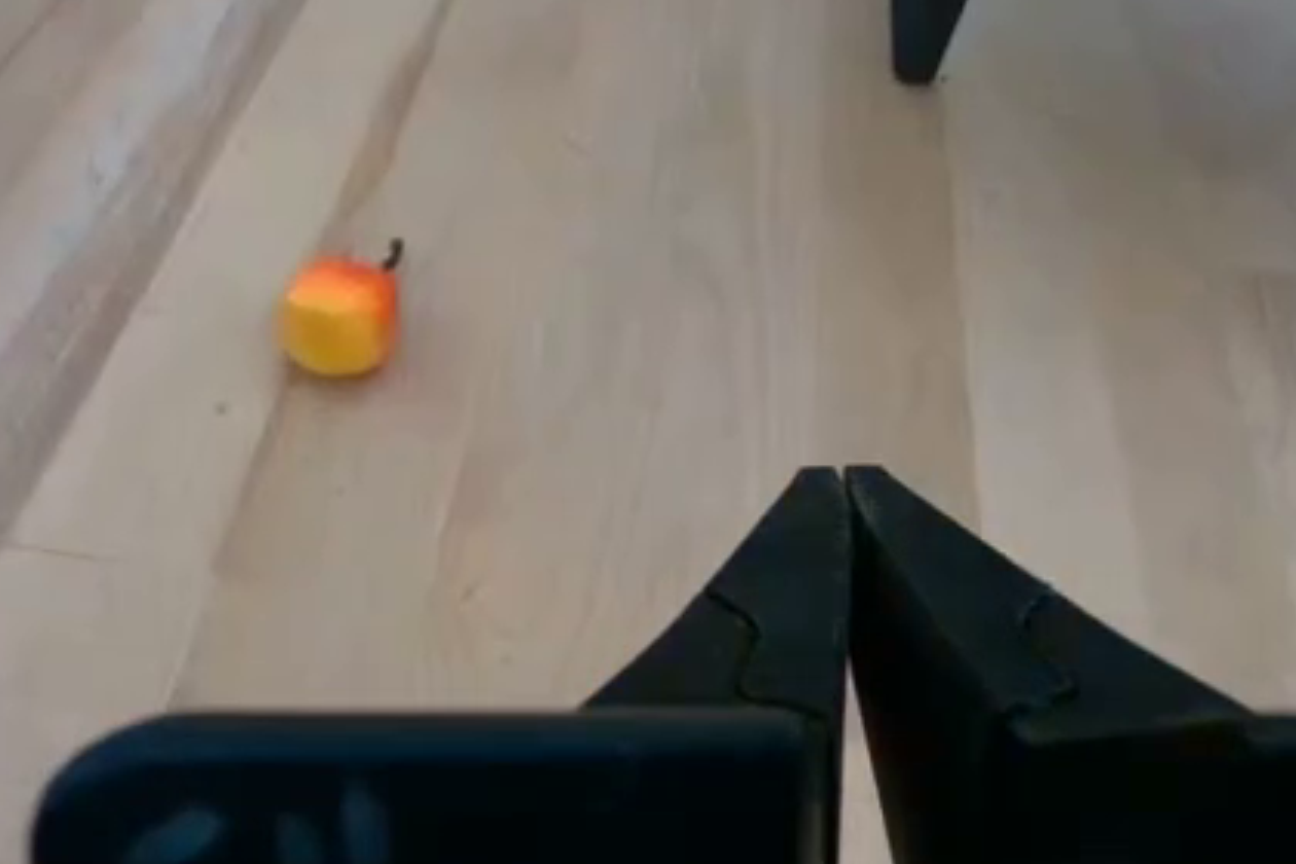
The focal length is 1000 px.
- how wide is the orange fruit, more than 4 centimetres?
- no
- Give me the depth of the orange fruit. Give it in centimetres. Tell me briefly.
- Somewhere near 25.2 centimetres.
